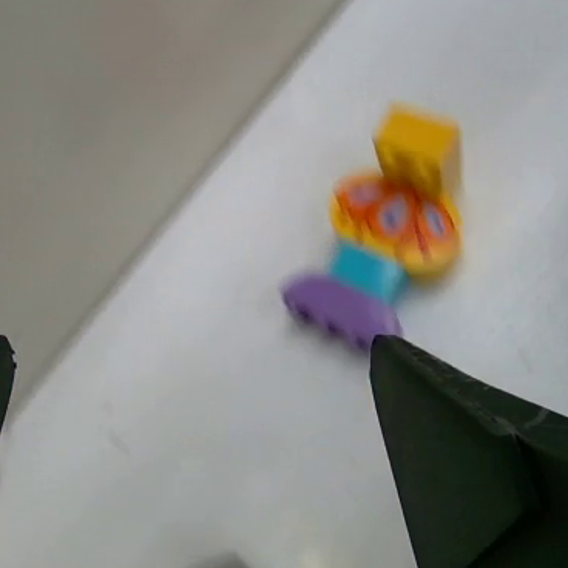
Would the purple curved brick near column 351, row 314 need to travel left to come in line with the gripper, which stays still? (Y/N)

Y

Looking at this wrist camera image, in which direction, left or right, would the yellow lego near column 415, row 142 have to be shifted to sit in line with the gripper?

Left

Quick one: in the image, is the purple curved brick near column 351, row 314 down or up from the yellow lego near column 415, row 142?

Down

